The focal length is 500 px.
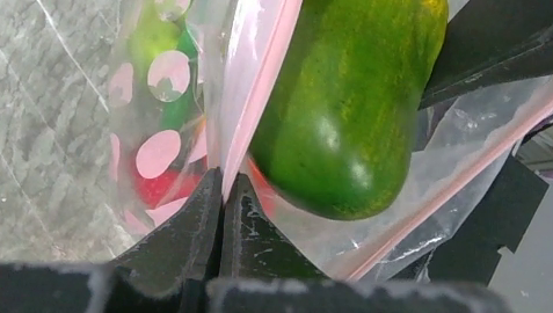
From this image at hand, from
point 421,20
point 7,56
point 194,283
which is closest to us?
point 194,283

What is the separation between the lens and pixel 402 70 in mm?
140

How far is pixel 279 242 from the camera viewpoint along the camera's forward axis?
0.09m

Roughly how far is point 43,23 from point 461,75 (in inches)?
11.87

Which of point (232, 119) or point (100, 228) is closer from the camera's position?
point (232, 119)

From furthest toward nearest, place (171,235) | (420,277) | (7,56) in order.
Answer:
(420,277) → (7,56) → (171,235)

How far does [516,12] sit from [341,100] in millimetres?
62

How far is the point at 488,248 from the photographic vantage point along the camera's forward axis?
15.74 inches

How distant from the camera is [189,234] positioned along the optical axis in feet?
0.31

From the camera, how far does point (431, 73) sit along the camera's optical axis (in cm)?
16.0

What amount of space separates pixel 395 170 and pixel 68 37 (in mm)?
291

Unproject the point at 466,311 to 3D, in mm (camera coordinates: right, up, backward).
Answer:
(12, -10, -34)

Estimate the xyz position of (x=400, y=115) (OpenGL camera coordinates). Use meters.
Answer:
(0.033, 0.011, -0.136)

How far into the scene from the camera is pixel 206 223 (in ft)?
0.33

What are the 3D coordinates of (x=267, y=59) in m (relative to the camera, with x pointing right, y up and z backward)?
(-0.002, 0.024, -0.122)

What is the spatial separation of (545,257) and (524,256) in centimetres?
1.9

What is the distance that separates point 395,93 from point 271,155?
0.04 metres

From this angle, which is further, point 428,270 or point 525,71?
point 428,270

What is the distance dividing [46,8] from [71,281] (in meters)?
0.36

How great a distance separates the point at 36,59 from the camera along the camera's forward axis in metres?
0.34

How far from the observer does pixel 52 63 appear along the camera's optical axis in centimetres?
34.1

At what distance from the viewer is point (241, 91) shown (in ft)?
0.40

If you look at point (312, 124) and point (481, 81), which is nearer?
point (312, 124)
